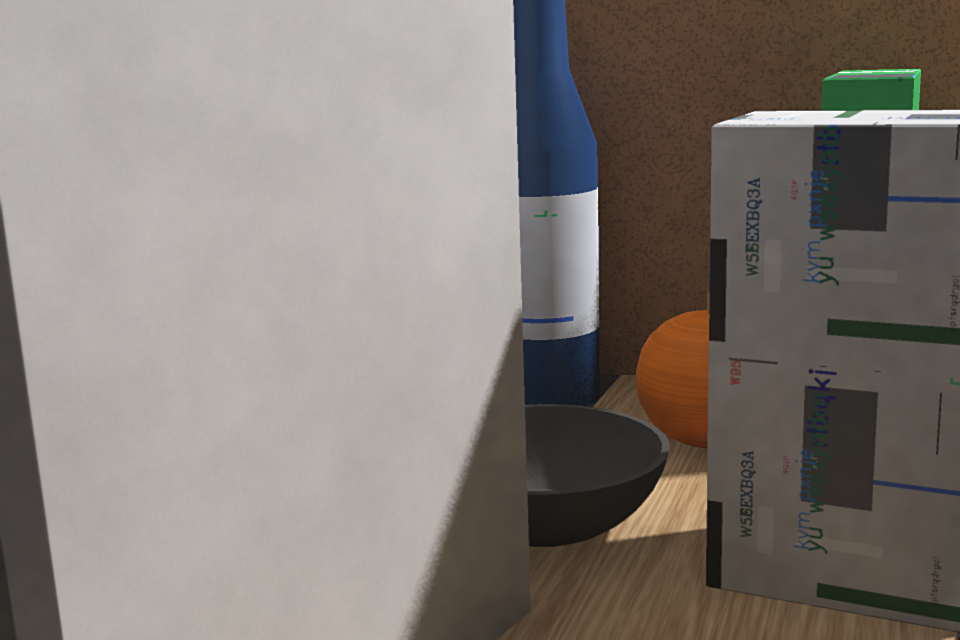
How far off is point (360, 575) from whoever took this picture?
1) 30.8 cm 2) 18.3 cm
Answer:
1) 30.8 cm
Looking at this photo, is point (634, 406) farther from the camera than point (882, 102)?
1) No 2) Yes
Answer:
2) Yes
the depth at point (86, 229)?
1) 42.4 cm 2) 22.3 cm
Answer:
2) 22.3 cm
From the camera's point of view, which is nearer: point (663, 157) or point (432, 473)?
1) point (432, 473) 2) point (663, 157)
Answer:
1) point (432, 473)
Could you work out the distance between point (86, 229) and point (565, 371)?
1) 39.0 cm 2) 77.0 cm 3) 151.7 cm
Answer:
1) 39.0 cm
